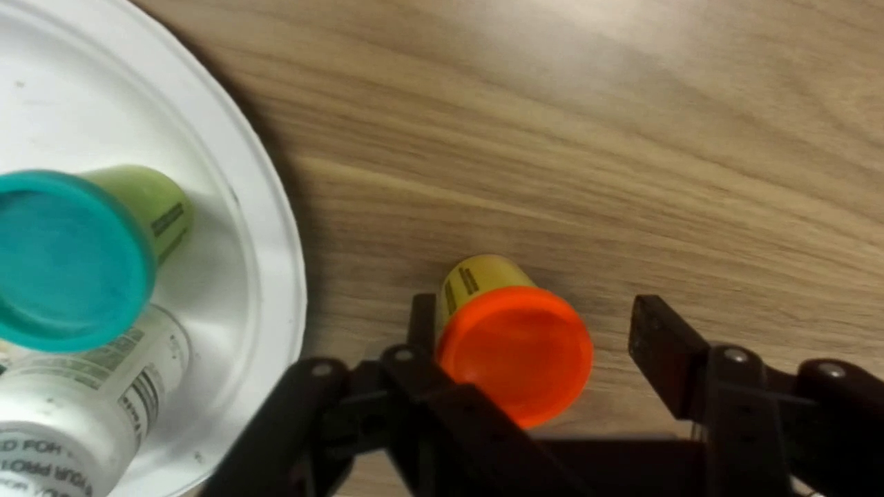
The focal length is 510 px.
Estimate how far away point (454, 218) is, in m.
0.202
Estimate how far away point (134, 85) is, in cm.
16.2
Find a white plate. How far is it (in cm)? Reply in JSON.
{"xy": [112, 99], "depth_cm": 16.9}
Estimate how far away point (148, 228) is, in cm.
15.1
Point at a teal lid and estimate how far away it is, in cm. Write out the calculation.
Position in the image: (78, 263)
Opposite edges: (78, 177), (78, 351)
Apparent size = 351 - 177 = 174 px
True size ≈ 5.0 cm
Depth = focal length · true size / apparent size = 510 · 5.0 / 174 = 14.7 cm
